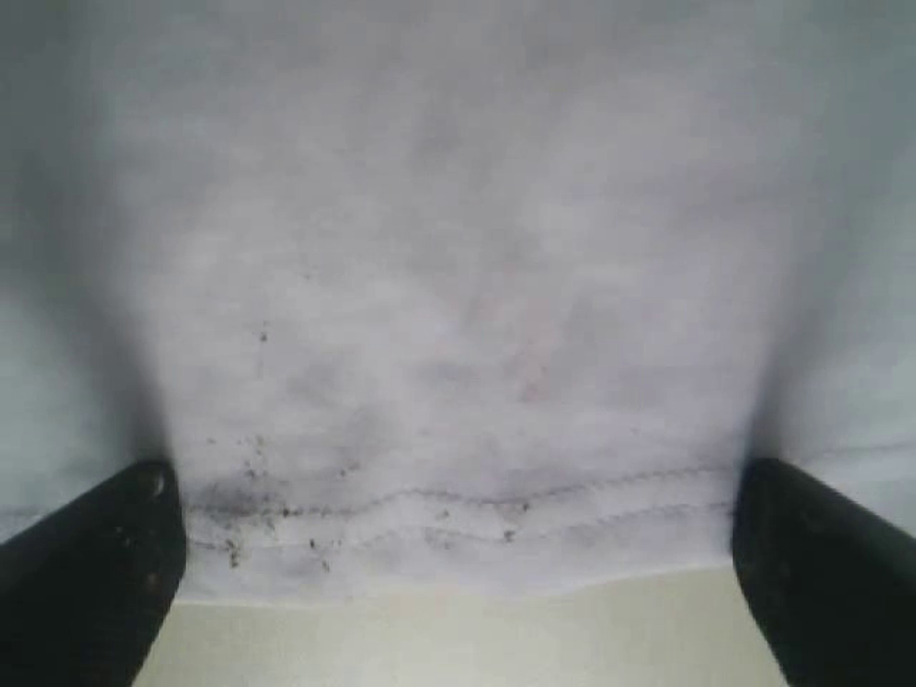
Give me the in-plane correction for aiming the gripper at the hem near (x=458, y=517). left 1 millimeter and down 1 millimeter
